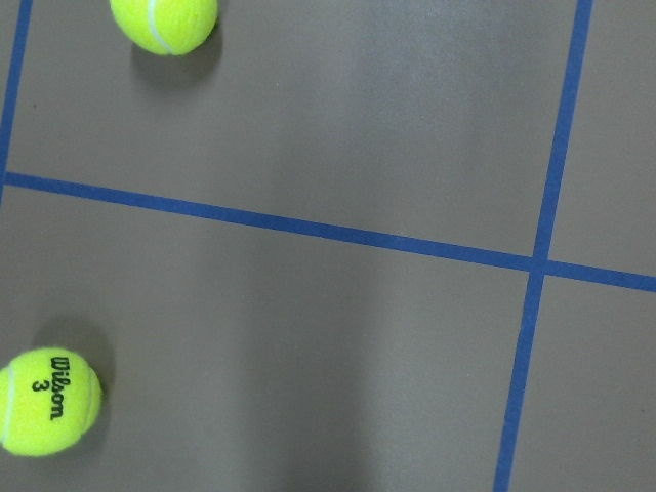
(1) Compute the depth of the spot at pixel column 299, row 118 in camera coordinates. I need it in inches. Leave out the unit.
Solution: 13.5
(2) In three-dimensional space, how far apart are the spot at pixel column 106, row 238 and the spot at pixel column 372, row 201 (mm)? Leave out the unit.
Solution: 203
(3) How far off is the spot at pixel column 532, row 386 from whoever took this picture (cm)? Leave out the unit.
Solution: 32.6
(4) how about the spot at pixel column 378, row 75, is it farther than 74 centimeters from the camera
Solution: No
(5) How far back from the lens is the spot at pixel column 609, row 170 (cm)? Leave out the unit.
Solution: 32.0
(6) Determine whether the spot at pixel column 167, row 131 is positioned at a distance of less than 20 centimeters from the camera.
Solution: No
